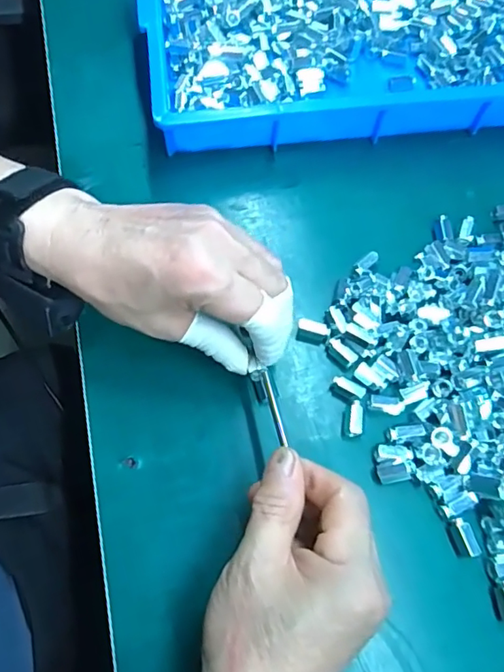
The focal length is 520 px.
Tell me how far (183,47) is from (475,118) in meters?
0.243

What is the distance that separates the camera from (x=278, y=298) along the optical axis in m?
0.291

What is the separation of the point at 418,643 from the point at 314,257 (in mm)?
247

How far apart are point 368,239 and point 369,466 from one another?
16.2 cm

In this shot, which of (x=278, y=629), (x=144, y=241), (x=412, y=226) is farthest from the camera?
(x=412, y=226)

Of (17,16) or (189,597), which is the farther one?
(17,16)

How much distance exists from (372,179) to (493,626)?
310mm

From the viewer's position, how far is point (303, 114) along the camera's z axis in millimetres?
383

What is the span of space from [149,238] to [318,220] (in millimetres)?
172

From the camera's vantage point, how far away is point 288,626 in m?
0.228

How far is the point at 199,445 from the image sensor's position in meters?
0.330

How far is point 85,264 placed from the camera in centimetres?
27.1

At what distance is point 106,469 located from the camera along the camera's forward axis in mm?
323

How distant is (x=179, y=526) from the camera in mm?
314

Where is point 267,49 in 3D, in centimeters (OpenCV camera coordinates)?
(1.2, -24.5, 45.0)

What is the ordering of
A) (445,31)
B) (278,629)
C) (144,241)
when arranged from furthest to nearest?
1. (445,31)
2. (144,241)
3. (278,629)

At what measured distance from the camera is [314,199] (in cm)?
40.8

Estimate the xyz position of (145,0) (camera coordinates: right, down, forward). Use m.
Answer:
(-0.085, -0.265, 0.410)

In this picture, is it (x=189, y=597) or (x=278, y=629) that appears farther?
(x=189, y=597)

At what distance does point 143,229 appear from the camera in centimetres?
27.0

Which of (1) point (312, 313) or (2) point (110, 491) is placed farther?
(1) point (312, 313)

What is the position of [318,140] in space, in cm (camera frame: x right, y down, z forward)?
(5.2, -15.7, 42.4)

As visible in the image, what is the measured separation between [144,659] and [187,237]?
0.736 feet
